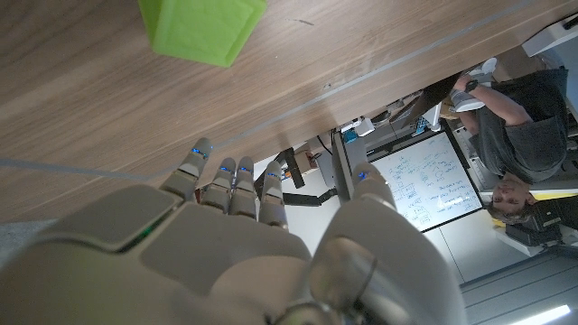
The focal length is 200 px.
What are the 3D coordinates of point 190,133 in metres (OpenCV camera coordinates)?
(-0.158, -0.053, 0.333)

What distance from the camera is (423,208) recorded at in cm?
164.0

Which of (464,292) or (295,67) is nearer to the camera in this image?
(295,67)

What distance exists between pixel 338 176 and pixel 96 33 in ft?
2.131

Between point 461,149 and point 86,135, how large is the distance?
213.4 cm

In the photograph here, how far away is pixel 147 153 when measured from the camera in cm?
34.2

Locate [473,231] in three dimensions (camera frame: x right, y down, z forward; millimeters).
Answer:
(1610, 506, 1709)

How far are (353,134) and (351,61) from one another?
70.7 cm

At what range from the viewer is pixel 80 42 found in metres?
0.154

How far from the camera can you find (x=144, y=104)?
236 mm

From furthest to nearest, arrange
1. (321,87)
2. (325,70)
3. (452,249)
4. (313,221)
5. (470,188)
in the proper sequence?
(313,221), (452,249), (470,188), (321,87), (325,70)

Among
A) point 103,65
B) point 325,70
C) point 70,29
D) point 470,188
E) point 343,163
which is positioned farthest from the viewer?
point 470,188

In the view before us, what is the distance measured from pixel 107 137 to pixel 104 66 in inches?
4.87

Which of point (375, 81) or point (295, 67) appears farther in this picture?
point (375, 81)

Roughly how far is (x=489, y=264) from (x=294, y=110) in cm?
234.1

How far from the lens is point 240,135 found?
1.374 feet

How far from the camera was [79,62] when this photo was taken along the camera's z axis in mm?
167

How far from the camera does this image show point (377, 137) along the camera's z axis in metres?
1.763

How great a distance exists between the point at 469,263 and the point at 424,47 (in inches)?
84.86

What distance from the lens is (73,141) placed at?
24.6 cm

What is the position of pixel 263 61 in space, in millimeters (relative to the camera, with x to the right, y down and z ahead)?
(-27, -121, 249)

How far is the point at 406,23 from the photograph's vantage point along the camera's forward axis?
289 mm

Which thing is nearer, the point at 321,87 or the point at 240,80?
the point at 240,80
